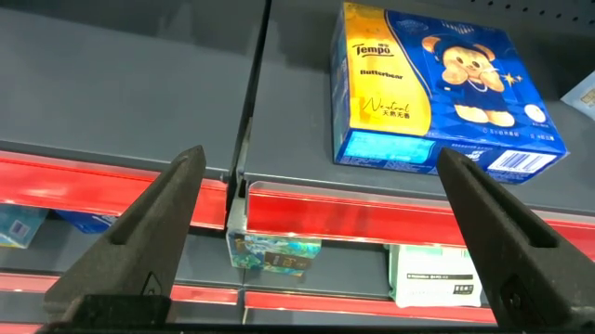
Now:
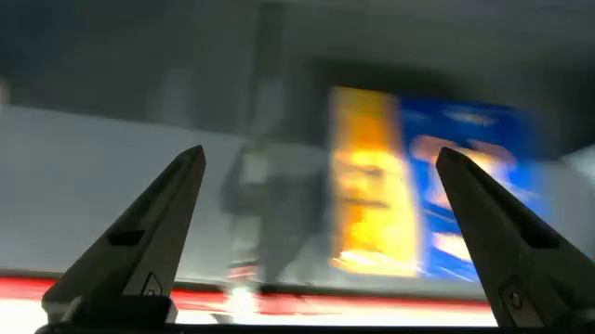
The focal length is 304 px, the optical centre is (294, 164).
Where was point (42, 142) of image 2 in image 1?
[28, 38]
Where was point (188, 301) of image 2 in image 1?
hidden
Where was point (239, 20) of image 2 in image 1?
out of view
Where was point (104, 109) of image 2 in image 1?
[101, 22]
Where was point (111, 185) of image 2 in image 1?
[96, 77]
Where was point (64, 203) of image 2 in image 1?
[39, 88]
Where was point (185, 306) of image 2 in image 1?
hidden
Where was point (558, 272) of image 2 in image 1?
on the gripper
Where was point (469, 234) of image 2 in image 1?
on the gripper
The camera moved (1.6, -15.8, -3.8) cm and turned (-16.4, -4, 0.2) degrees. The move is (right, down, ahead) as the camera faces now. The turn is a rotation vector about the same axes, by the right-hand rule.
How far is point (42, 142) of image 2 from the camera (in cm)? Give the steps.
Same point in image 1: (28, 38)
Lens distortion: small
Without the rotation = (28, 38) rotated by (16.4, 4, -0.2) degrees = (21, -67)
Shift in y = -67 - 142 = -209 px
Pixels from centre = -67 - 164 = -231 px
Depth = (focal length × move down - pixels from centre × move ahead) / shift = (304 × (-15.8) - (-231) × (-3.8)) / (-209) = (-4803.2 - 877.8) / (-209) = -5681 / (-209) = 27.2 cm
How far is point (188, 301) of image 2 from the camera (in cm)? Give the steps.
Same point in image 1: hidden, so can't triangulate
Depth by eye ≈ 25.0 cm
